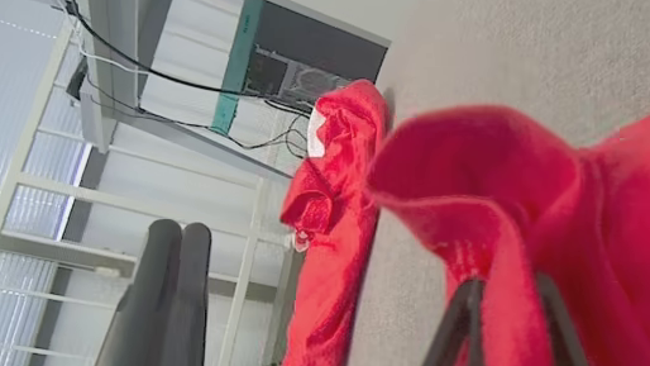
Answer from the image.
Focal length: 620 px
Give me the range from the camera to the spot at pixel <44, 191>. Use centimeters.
roughly 231.1 centimeters
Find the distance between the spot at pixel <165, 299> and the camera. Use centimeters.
roughly 21.1 centimeters
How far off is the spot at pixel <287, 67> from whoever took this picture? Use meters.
roughly 1.732 meters
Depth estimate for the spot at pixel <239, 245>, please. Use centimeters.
roughly 244.5 centimeters
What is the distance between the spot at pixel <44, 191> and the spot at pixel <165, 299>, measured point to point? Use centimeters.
roughly 225.5 centimeters
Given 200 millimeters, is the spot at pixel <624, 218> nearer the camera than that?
yes
